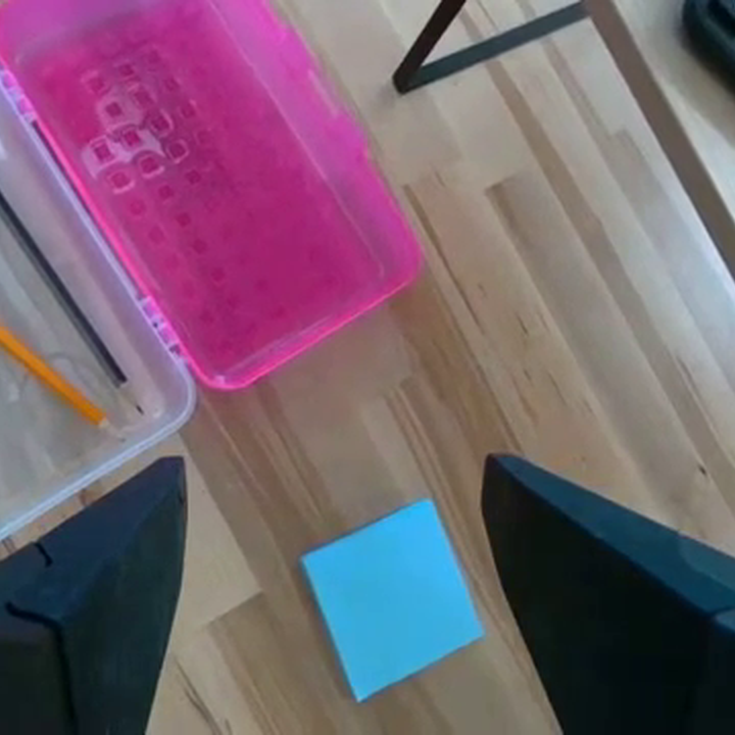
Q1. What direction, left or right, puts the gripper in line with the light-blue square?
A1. Right

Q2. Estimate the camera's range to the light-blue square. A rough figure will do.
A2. ~34cm

